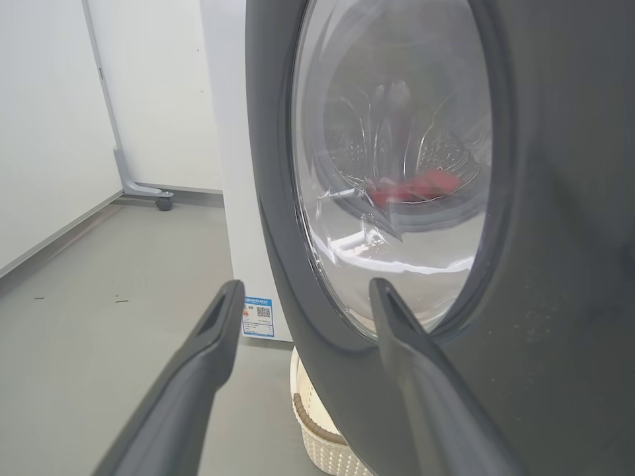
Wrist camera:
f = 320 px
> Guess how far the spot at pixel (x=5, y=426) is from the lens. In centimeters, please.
37.2 centimeters
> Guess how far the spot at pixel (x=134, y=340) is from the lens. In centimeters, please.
53.7 centimeters
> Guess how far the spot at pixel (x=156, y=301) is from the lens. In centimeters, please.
61.8 centimeters
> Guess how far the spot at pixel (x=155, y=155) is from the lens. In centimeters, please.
101.3 centimeters
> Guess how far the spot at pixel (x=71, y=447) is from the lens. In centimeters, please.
38.1 centimeters
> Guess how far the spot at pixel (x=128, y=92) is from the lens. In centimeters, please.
92.9 centimeters
